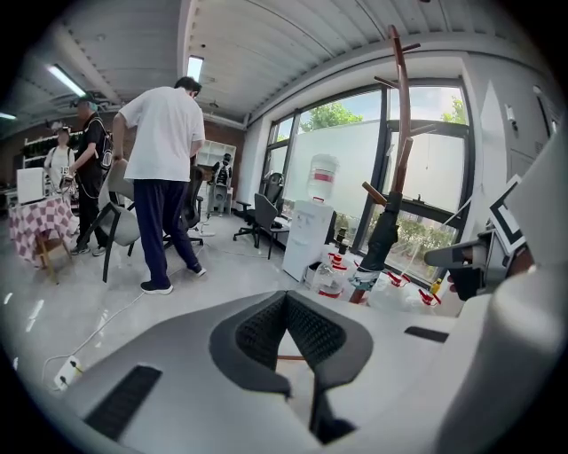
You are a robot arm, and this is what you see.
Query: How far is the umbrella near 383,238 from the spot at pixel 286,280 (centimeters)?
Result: 127.6 cm
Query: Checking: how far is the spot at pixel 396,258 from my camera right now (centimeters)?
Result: 116.8 cm
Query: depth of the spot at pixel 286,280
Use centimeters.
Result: 140.3 cm
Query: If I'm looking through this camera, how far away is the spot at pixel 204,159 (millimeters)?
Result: 2988 mm
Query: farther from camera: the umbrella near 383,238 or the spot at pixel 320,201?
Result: the spot at pixel 320,201
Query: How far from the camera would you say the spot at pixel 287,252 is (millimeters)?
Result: 1499 mm
